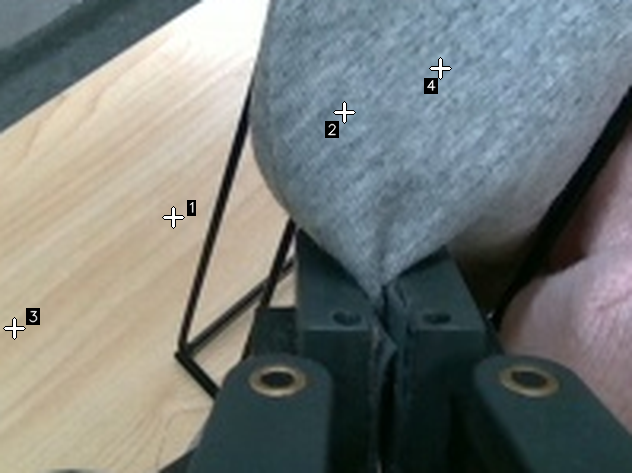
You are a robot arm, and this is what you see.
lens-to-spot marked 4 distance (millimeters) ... 91
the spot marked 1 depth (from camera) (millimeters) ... 305
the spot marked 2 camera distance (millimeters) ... 92
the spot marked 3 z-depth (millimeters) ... 276
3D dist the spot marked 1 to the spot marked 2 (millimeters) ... 224
